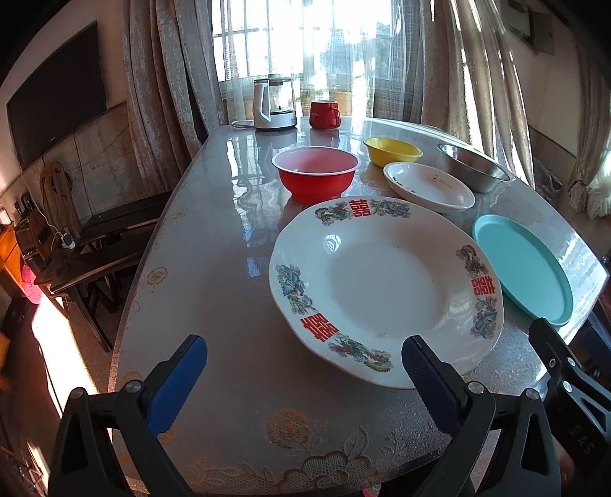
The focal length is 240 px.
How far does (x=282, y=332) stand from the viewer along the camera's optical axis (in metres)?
0.174

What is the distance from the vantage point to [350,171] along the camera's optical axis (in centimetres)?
25.0

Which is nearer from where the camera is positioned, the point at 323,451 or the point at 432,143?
the point at 323,451

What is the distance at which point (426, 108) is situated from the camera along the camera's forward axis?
2.896ft

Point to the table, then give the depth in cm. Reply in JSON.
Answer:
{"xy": [214, 248], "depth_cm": 24.1}

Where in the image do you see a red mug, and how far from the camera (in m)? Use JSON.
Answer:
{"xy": [324, 114], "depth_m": 0.560}

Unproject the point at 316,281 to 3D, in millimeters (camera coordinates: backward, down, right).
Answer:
(-184, 11, 10)

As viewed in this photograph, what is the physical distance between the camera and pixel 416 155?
13.72 inches

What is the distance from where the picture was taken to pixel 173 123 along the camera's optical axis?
0.799 m

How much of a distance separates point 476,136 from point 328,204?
117.9 centimetres

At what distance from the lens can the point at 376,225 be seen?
9.00 inches

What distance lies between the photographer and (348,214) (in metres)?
0.228

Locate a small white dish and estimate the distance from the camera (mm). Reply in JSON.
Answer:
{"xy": [430, 185], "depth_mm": 344}

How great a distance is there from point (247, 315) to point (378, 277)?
116mm

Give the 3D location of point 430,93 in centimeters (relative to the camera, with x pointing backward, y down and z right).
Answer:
(-80.9, -87.5, 63.7)

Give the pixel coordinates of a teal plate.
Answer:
(522,268)

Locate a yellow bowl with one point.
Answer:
[391,150]

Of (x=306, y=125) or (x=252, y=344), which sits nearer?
(x=252, y=344)

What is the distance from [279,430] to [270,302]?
102 mm

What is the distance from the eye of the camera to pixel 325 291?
18.3 centimetres

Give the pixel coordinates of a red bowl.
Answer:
(315, 172)
